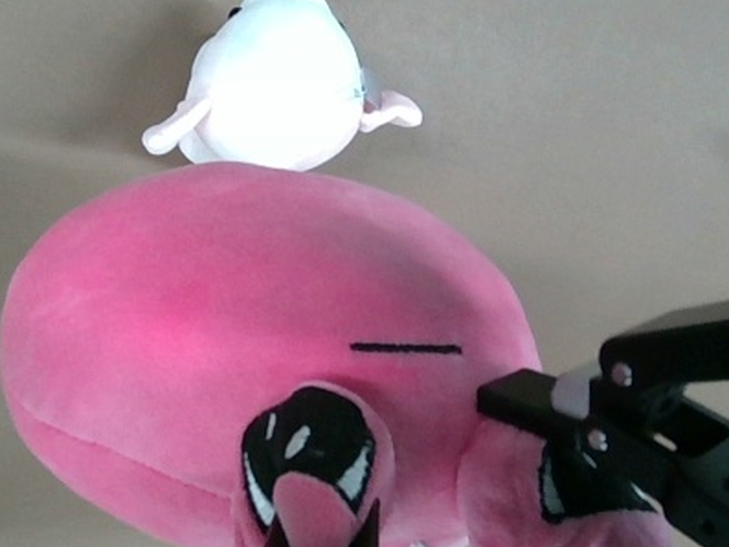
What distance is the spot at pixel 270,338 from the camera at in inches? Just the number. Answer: 7.1
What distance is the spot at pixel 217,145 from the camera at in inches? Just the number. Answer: 15.8
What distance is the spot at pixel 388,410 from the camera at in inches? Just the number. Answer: 7.0
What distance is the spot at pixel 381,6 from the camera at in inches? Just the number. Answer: 21.9
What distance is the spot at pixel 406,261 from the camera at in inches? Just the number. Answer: 7.8
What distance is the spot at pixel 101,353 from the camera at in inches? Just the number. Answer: 7.4
